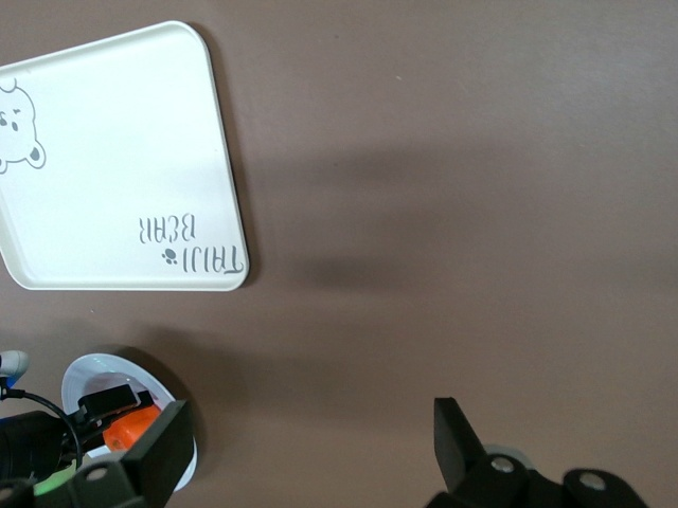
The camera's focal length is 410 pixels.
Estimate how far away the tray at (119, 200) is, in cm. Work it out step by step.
Actual span ≈ 27.1 cm
Opposite edges: (84, 45), (131, 289)
Span in the image = √((131 − 84)² + (289 − 45)²) = 248 px
Depth = focal length × actual span / span in the image = 410 × 27.1 / 248 = 44.8 cm
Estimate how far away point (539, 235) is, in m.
0.333
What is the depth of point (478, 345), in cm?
37.9
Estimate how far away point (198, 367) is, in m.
0.509
